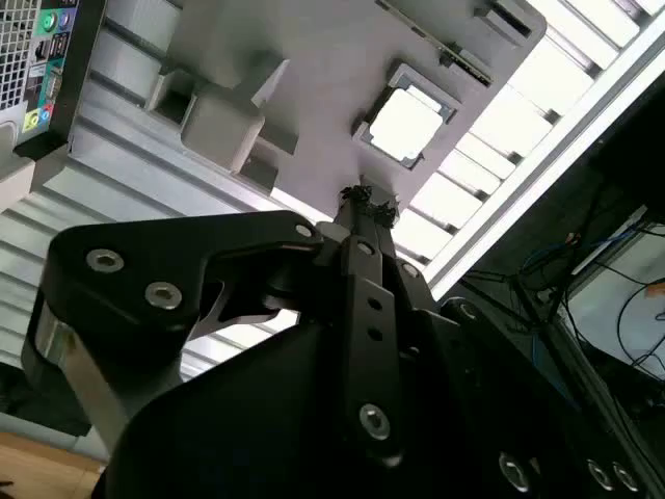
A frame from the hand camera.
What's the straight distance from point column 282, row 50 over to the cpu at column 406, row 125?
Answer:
Between point column 282, row 50 and the cpu at column 406, row 125, the distance is 0.10 meters.
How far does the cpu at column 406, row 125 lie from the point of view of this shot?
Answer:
The cpu at column 406, row 125 lies at roughly 0.30 meters from the camera.
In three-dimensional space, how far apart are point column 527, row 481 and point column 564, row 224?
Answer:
Measured in 3D, the distance from point column 527, row 481 to point column 564, row 224 is 1.44 meters.
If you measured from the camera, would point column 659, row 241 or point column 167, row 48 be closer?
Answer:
Comparing point column 659, row 241 with point column 167, row 48, the nearer to the camera is point column 167, row 48.
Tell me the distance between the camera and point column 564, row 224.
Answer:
From the look of it, point column 564, row 224 is 1.31 meters from the camera.
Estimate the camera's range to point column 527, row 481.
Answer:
The distance between the lens and point column 527, row 481 is 0.06 meters.
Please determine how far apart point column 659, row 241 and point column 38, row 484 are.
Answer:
In the real scene, point column 659, row 241 and point column 38, row 484 are separated by 1.65 meters, point to point.
